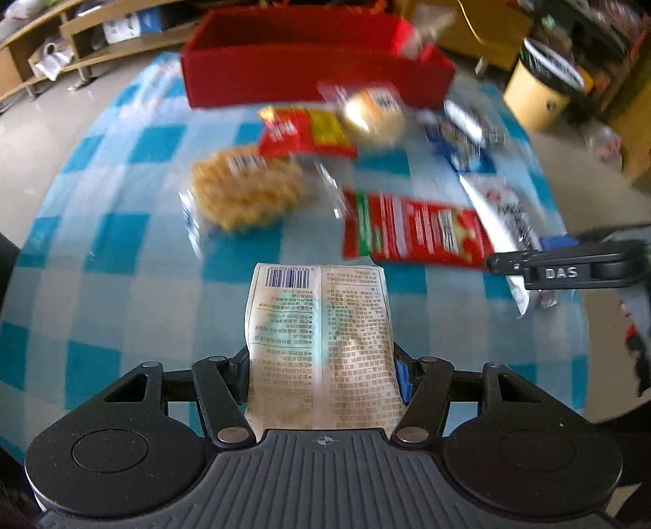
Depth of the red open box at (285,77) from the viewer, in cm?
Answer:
25.0 centimeters
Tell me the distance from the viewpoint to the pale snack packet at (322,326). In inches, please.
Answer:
5.0 inches
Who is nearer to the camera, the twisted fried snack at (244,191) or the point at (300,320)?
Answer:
The point at (300,320)
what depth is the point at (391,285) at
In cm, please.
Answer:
21.5 centimeters
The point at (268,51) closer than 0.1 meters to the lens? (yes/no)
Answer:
No
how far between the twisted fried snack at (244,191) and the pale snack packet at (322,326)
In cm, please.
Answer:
11.8 centimeters
